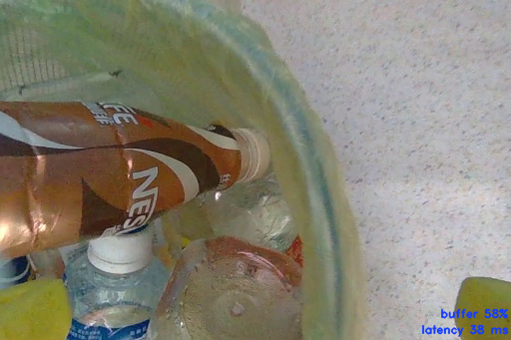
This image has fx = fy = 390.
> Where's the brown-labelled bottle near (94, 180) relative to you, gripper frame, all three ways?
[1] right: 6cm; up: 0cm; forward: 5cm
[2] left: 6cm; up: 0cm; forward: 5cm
[2] left: 6cm; up: 0cm; forward: 5cm
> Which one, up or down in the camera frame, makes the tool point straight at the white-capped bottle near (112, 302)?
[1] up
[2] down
[2] down
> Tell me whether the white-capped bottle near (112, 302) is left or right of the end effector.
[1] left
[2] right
[1] left
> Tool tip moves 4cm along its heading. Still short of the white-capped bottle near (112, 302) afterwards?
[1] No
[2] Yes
[2] Yes
